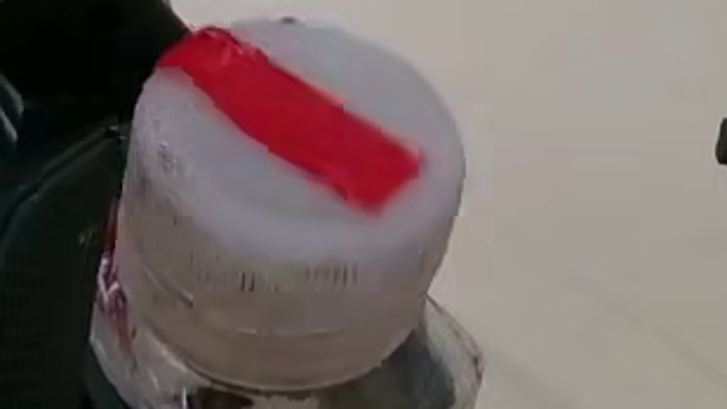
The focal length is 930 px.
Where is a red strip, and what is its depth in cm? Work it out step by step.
Pixel: (274, 106)
Endpoints: (179, 44), (402, 190)
Size in pixels = sqrt((402 - 179)^2 + (190 - 44)^2) = 267 px
True size: about 3.5 cm
Distance = focal length * true size / size in pixels = 930 * 3.5 / 267 = 12.2 cm
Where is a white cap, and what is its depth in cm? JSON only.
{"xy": [283, 287], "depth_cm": 10.7}
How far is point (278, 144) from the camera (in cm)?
11.5
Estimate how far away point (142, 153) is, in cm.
11.6
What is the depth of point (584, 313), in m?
0.341
